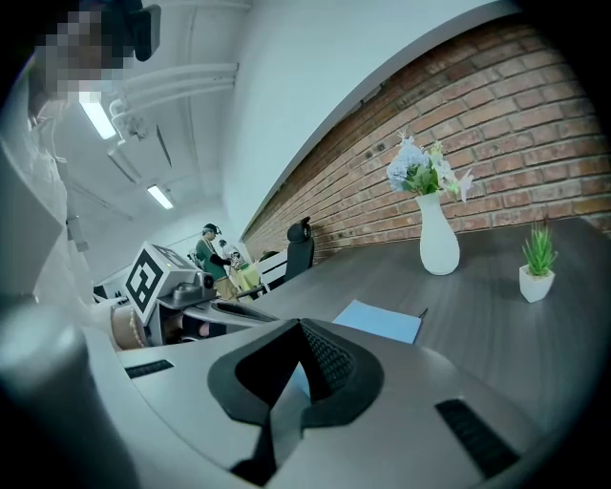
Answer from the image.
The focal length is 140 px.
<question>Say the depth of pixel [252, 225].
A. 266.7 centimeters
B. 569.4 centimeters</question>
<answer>A. 266.7 centimeters</answer>
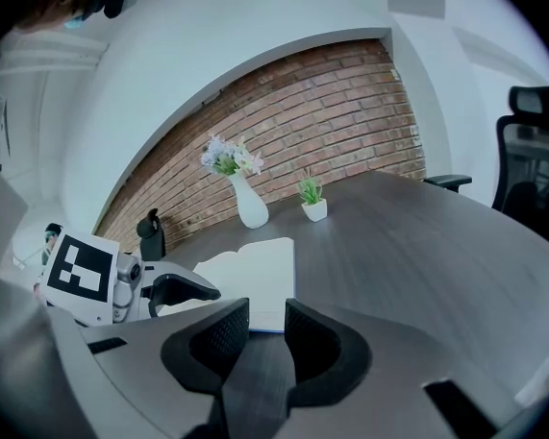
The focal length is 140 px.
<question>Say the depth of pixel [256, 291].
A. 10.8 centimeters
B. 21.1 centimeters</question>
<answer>B. 21.1 centimeters</answer>
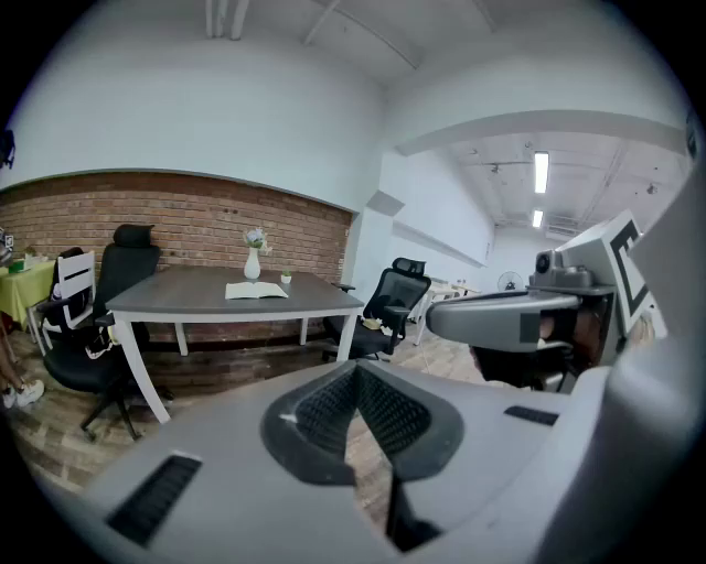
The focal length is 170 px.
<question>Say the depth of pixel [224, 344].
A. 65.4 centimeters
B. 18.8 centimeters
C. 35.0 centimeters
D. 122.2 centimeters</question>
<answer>D. 122.2 centimeters</answer>
